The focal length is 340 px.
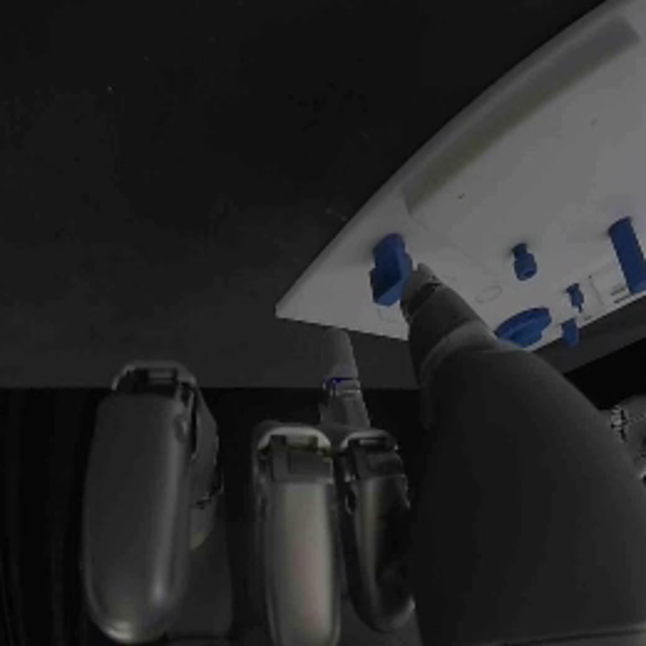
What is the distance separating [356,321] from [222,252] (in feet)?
0.368

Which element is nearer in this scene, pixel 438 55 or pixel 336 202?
pixel 438 55

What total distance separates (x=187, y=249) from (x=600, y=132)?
191mm

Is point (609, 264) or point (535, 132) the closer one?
point (535, 132)

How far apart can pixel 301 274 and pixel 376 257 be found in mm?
48

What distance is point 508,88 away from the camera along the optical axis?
0.102m

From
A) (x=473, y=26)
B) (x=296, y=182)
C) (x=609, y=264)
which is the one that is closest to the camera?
(x=473, y=26)

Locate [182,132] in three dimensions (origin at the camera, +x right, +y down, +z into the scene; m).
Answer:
(-0.054, -0.056, 0.116)

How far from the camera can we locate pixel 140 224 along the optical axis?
14.5 cm

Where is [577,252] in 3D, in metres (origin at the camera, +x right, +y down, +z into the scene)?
(0.162, -0.044, 0.174)

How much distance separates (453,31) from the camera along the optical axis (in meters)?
0.093

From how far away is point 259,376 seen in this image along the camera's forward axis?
0.319 m

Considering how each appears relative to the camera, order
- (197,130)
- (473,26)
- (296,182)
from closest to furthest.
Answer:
1. (473,26)
2. (197,130)
3. (296,182)

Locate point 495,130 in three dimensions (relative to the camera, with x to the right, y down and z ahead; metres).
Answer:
(0.060, -0.061, 0.108)

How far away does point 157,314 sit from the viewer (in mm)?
204

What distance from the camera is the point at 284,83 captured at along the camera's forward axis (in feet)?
0.354

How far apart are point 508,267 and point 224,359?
21.9 cm

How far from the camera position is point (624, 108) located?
85 mm

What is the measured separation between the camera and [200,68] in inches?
3.87

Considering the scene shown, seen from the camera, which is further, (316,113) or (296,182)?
(296,182)

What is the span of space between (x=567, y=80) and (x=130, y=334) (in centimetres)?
25.7

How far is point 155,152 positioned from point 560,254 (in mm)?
221

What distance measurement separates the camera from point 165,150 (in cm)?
12.0
